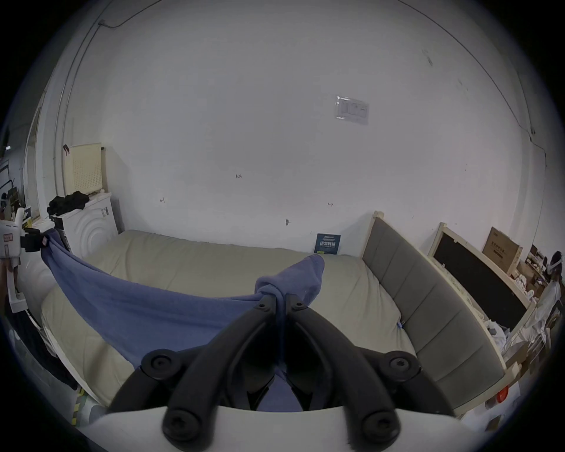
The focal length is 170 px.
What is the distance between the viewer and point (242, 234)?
1.163m

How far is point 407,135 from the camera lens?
841mm

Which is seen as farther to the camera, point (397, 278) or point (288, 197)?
point (288, 197)

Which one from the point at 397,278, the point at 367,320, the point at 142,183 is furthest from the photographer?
the point at 142,183

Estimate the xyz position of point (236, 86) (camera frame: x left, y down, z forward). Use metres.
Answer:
(0.289, -0.865, 0.774)

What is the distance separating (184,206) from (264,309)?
4.070 ft

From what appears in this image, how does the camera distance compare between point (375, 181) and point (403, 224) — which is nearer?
point (375, 181)

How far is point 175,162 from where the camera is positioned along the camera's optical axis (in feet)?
3.157

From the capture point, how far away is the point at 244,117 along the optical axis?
861mm

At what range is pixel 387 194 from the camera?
1.019 m

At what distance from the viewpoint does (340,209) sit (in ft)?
3.530

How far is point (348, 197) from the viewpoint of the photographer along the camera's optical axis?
104.4cm

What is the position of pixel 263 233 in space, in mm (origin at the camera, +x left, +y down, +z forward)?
(132, 52, 1159)

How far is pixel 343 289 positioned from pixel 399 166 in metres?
0.913

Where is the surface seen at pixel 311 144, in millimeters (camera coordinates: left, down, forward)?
(-175, -492, 922)

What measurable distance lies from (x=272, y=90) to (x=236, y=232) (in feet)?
3.207

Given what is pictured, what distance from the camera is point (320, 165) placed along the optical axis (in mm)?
969

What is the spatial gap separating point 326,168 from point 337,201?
0.231 meters

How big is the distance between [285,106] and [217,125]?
438 mm

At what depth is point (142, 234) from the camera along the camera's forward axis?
41.52 inches

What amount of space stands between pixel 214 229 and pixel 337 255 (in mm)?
900

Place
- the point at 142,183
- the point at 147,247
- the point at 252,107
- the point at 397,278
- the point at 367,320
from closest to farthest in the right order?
the point at 367,320, the point at 397,278, the point at 252,107, the point at 147,247, the point at 142,183

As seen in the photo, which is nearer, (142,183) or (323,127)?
(323,127)
